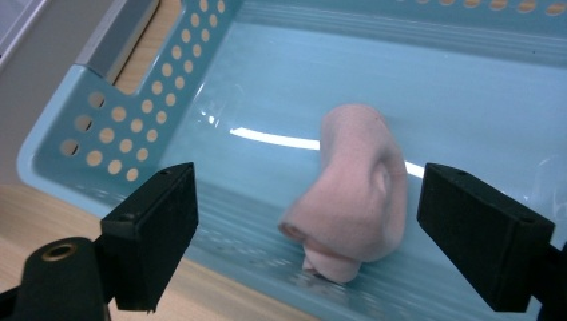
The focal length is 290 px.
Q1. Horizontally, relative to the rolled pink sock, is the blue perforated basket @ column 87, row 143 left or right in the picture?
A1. left

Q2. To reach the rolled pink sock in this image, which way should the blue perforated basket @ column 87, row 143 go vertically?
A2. down

